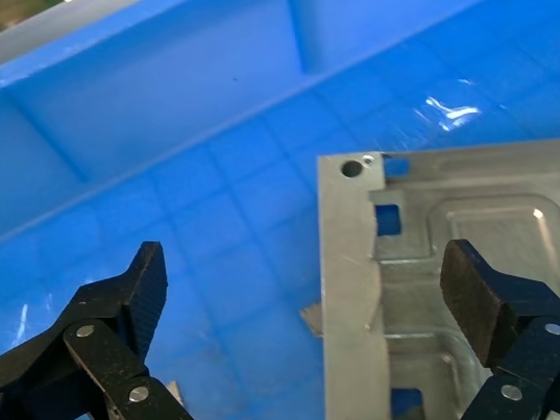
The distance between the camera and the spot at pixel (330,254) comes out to 7.4 inches.
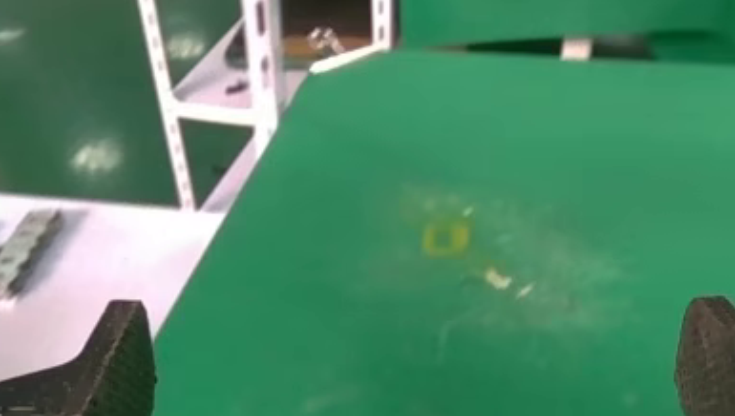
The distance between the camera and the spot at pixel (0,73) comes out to 111.8 inches.
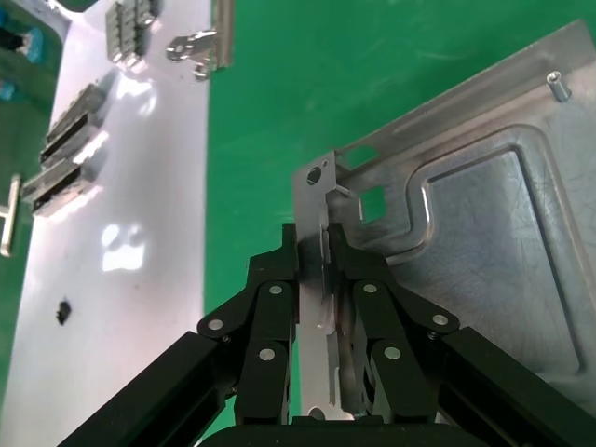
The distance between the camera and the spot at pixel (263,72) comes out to 11.7 inches.
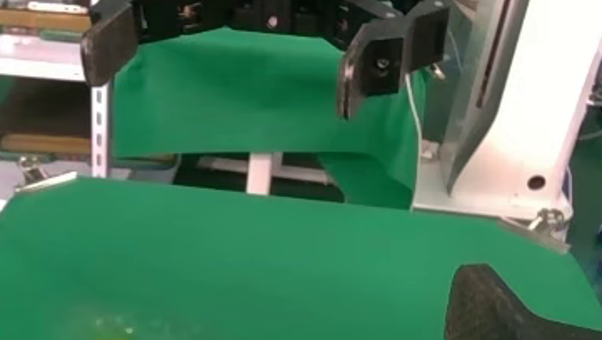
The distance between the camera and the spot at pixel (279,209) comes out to 31.5 inches.
